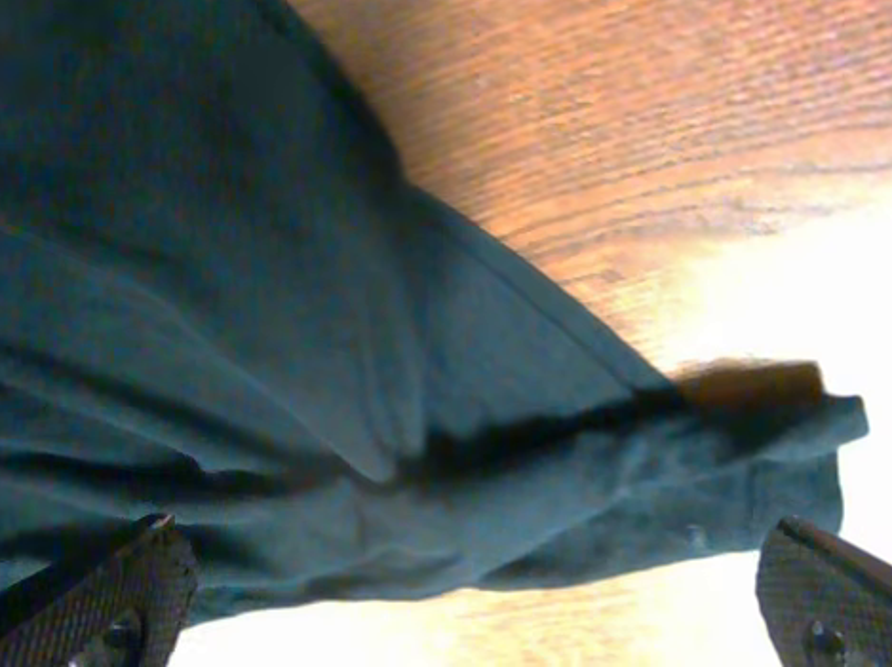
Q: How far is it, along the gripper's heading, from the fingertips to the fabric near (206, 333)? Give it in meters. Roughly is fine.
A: 0.10
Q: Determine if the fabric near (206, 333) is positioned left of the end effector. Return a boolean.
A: true
